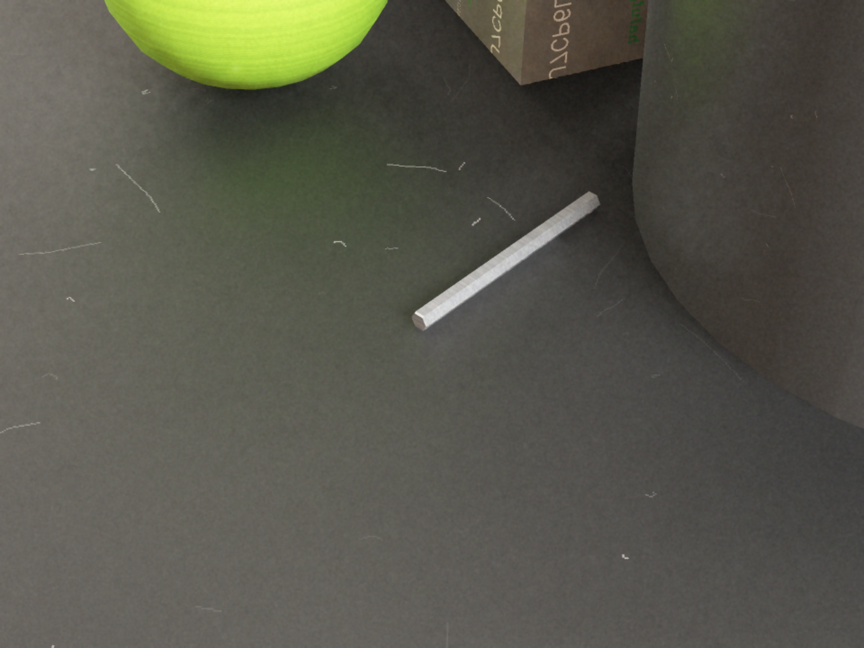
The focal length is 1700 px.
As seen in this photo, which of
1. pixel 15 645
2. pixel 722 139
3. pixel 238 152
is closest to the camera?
pixel 15 645

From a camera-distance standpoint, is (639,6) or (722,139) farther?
(639,6)

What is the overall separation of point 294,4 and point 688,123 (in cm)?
11.2

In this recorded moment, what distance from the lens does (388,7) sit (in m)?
0.515

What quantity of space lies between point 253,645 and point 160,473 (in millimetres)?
51

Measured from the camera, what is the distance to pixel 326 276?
1.360ft

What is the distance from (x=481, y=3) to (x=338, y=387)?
0.156 m

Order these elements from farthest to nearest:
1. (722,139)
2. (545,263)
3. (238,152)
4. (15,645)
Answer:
(238,152) > (545,263) > (722,139) > (15,645)

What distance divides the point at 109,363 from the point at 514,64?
15.8 cm

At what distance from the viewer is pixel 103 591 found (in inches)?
13.25

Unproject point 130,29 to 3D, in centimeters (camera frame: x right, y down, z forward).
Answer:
(-8.0, -7.8, 45.2)

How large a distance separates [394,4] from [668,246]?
5.84 inches

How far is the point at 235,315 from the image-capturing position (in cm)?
40.2

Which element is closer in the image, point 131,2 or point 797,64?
point 797,64

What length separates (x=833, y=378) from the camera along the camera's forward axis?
37.5 centimetres

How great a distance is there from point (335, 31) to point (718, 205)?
122 mm

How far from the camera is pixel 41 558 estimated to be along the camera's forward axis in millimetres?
343

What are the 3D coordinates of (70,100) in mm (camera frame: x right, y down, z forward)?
(-100, -62, 471)

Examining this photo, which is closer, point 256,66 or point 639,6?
point 256,66

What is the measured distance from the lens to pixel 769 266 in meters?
0.373

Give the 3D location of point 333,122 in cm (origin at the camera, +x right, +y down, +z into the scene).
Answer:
(-2.7, -5.5, 46.6)

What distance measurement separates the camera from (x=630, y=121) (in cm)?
47.0

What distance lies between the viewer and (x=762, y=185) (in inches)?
14.33
